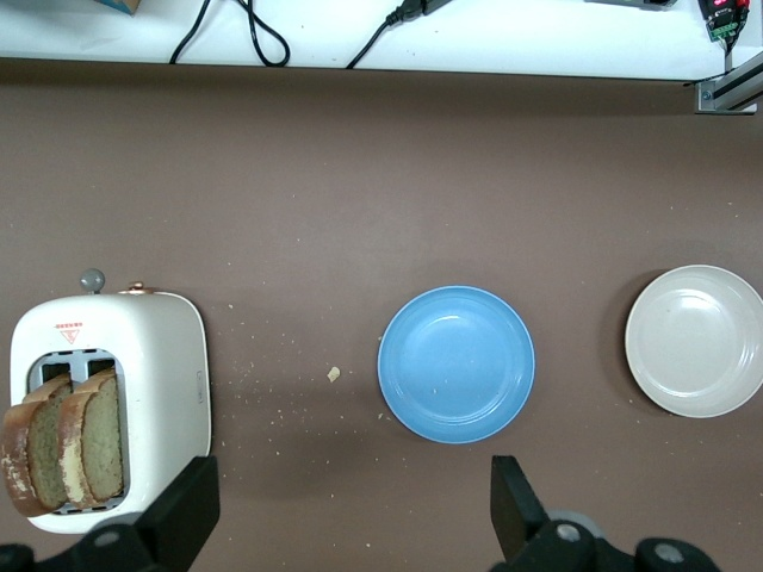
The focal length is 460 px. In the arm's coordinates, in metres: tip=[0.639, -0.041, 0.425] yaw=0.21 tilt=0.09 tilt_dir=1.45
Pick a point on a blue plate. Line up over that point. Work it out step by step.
Blue plate: pixel (457, 356)
Going straight down, the gripper lands at: (368, 337)
Error right in the image ≈ 0.113 m
Error up in the image ≈ -0.027 m
Image right, in the arm's axes = (cos(yaw), sin(yaw)) = (cos(0.21), sin(0.21)) = (0.978, 0.208)
Image up, in the arm's axes = (-sin(yaw), cos(yaw)) = (-0.208, 0.978)
Move = error right × image right + error up × image up = 0.113 × (0.978, 0.208) + (-0.027) × (-0.208, 0.978) = (0.116, -0.003) m
Goal = tip + move = (0.639, -0.041) + (0.116, -0.003) = (0.755, -0.044) m
Length of the move = √(0.116² + (-0.003)²) = 0.116 m
Lined up to begin with (within 0.02 m)? 0.116 ≥ 0.02, so no
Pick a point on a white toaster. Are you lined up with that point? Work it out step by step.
White toaster: pixel (141, 330)
Going straight down, the gripper lands at: (368, 337)
Error right in the image ≈ -0.214 m
Error up in the image ≈ 0.027 m
Image right, in the arm's axes = (cos(yaw), sin(yaw)) = (cos(0.21), sin(0.21)) = (0.978, 0.208)
Image up, in the arm's axes = (-sin(yaw), cos(yaw)) = (-0.208, 0.978)
Move = error right × image right + error up × image up = -0.214 × (0.978, 0.208) + 0.027 × (-0.208, 0.978) = (-0.215, -0.018) m
Goal = tip + move = (0.639, -0.041) + (-0.215, -0.018) = (0.424, -0.059) m
Length of the move = √((-0.215)² + (-0.018)²) = 0.216 m
Lined up (within 0.02 m)? 0.216 ≥ 0.02, so no
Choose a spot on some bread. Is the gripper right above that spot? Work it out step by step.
Bread: pixel (30, 435)
Going straight down, the gripper lands at: (368, 337)
Error right in the image ≈ -0.272 m
Error up in the image ≈ -0.050 m
Image right, in the arm's axes = (cos(yaw), sin(yaw)) = (cos(0.21), sin(0.21)) = (0.978, 0.208)
Image up, in the arm's axes = (-sin(yaw), cos(yaw)) = (-0.208, 0.978)
Move = error right × image right + error up × image up = -0.272 × (0.978, 0.208) + (-0.050) × (-0.208, 0.978) = (-0.256, -0.105) m
Goal = tip + move = (0.639, -0.041) + (-0.256, -0.105) = (0.383, -0.146) m
Length of the move = √((-0.256)² + (-0.105)²) = 0.277 m
Lined up (within 0.02 m)? 0.277 ≥ 0.02, so no
